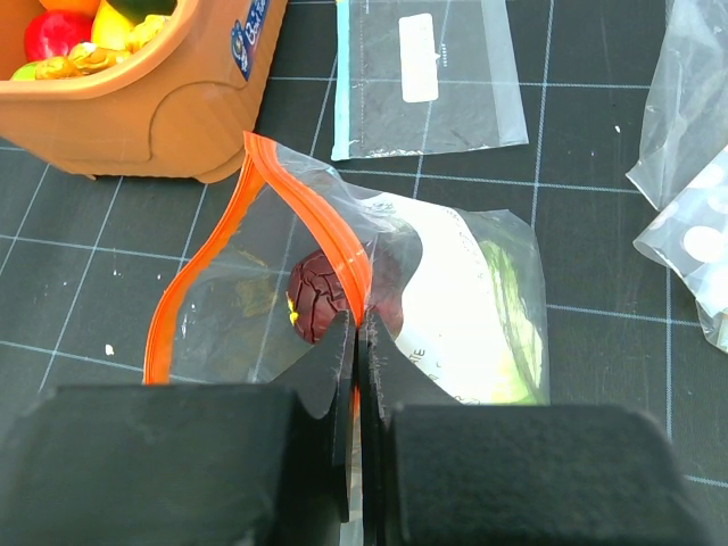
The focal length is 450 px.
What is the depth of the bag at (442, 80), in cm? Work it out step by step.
Actual size ~ 17.8 cm
Endpoints: (337, 80), (516, 80)
Size in pixels = 516 - 337 = 179 px
Depth = focal length * actual size / size in pixels = 450 * 17.8 / 179 = 44.7 cm
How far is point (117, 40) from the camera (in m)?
0.40
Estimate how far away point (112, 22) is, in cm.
40.6
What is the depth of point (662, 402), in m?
0.32
